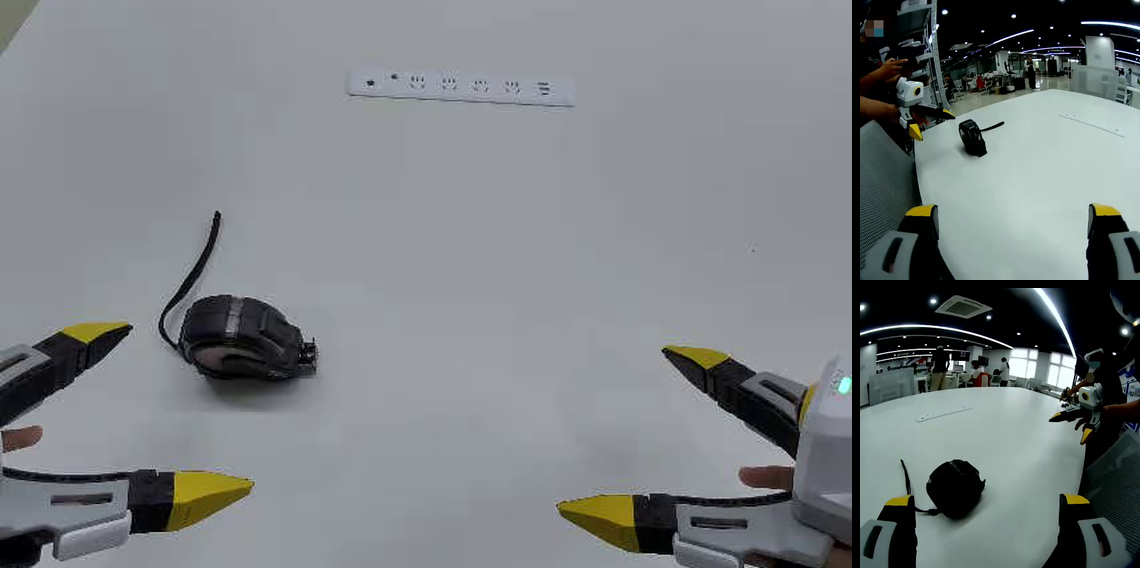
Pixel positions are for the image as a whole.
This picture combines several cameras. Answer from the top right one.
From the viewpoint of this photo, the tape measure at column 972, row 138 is 351 mm away.
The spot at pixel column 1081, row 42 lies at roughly 4051 mm from the camera.
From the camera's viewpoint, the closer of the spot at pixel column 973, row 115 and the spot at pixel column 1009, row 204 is the spot at pixel column 1009, row 204.
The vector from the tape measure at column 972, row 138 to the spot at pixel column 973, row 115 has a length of 368 mm.
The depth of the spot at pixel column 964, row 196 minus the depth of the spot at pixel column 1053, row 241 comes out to 104 mm.
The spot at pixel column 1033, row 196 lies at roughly 226 mm from the camera.
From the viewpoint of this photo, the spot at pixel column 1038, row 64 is 5441 mm away.
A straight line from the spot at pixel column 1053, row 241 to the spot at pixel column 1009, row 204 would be 102 mm long.
